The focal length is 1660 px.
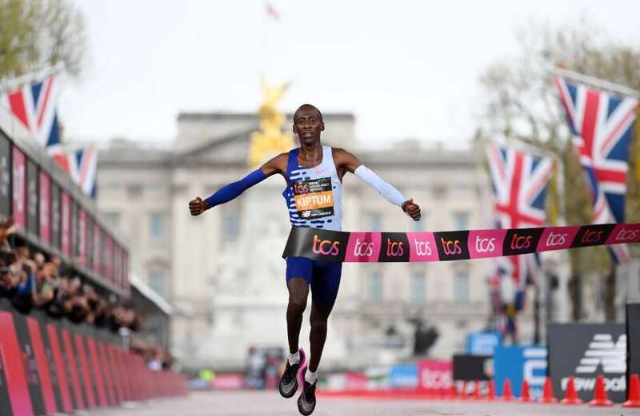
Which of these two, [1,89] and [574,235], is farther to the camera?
[1,89]

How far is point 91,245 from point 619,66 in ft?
68.8

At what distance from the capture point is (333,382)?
71375 mm

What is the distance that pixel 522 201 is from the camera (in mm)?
46094

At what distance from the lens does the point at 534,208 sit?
46.1m

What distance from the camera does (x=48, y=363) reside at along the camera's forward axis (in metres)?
19.9

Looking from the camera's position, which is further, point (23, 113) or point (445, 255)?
point (23, 113)

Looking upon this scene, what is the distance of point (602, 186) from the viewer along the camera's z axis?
35250 mm

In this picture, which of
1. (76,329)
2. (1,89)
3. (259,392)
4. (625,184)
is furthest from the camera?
(259,392)

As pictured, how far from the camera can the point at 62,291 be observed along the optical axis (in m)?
23.4

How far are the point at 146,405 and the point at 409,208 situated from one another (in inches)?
766

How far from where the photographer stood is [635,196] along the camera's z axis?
52656mm

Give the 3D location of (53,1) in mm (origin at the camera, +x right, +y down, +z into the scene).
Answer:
(-8615, -6690, 53688)

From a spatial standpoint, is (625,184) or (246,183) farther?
(625,184)

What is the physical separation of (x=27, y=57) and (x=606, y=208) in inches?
856

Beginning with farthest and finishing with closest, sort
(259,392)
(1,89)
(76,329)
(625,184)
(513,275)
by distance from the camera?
(259,392) → (513,275) → (1,89) → (625,184) → (76,329)

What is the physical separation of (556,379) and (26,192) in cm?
981

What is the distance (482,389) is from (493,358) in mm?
3237

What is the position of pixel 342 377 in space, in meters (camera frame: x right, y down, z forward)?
(0.96, 7.40, 72.56)

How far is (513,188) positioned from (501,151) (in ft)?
3.64

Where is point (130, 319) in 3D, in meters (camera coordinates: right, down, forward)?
(-4.30, 2.55, 37.81)

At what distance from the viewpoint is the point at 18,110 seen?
38.3 meters

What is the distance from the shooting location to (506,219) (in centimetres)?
4628
